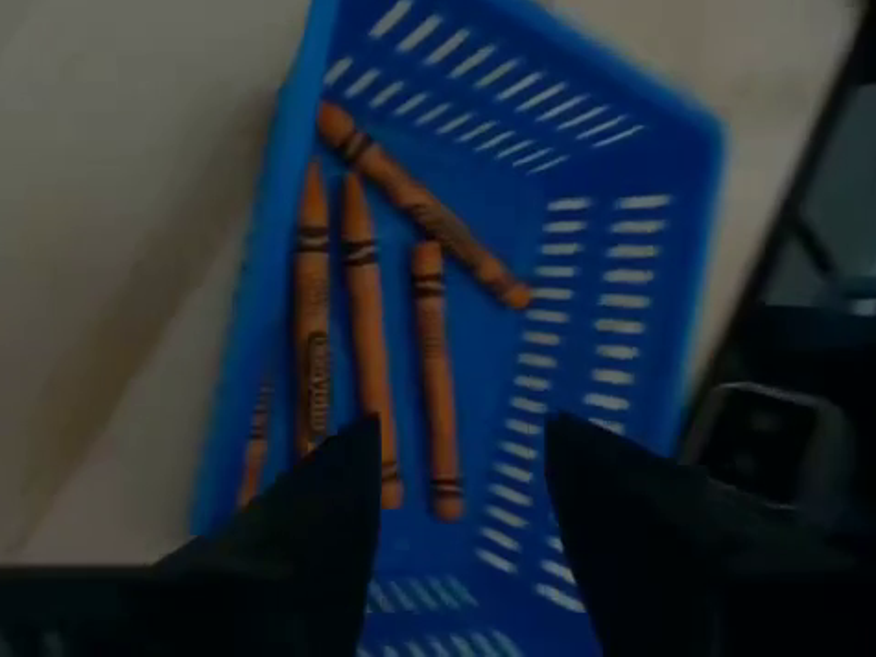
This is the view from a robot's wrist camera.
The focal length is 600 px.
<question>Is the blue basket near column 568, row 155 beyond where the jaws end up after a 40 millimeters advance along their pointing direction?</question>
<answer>Yes.</answer>
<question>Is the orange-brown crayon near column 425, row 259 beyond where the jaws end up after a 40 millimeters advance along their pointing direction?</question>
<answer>Yes.</answer>
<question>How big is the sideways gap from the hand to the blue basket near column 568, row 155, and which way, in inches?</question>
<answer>right 1.3</answer>
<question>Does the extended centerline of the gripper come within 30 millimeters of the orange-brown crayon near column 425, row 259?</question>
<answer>Yes.</answer>
